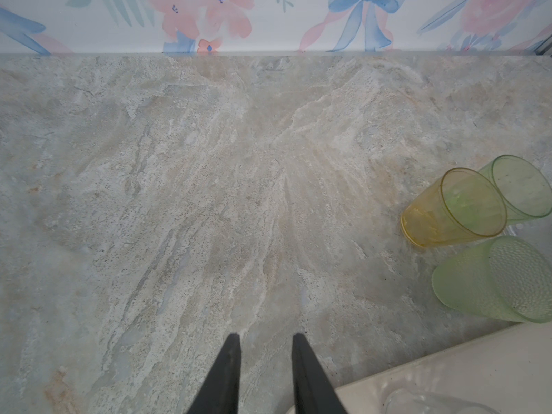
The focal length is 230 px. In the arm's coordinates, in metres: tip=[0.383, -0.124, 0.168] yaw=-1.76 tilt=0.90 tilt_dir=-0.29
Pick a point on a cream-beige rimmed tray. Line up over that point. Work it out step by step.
Cream-beige rimmed tray: at (530, 368)
Spot straight below the gripper: (247, 333)
Offset right in the image ≈ 0.321 m
Offset up in the image ≈ -0.038 m
Image right, in the arm's axes = (cos(yaw), sin(yaw)) = (cos(-1.76), sin(-1.76)) = (-0.188, -0.982)
Image up, in the arm's axes = (-sin(yaw), cos(yaw)) = (0.982, -0.188)
Move = offset right * image right + offset up * image up = 0.321 * (-0.188, -0.982) + (-0.038) * (0.982, -0.188) = (-0.098, -0.308) m
New position = tip + move = (0.383, -0.124) + (-0.098, -0.308) = (0.285, -0.432) m
Distance to move = sqrt((-0.098)^2 + (-0.308)^2) = 0.323 m
Lined up already (within 0.02 m)? 0.323 >= 0.02, so no
